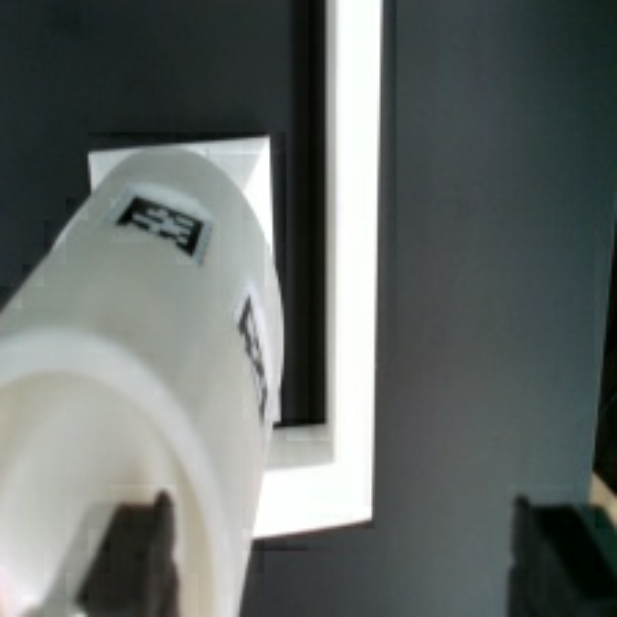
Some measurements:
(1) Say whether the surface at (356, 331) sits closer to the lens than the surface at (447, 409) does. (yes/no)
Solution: yes
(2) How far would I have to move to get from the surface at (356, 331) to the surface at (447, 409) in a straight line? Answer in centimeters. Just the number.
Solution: 7.7
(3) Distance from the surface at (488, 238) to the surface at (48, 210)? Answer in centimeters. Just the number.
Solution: 22.9
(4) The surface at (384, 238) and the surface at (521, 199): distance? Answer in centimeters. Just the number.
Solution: 7.9
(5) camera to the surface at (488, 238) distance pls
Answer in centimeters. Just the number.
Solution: 24.3
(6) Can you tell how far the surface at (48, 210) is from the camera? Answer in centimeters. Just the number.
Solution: 21.4
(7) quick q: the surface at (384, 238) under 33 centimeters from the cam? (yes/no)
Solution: yes
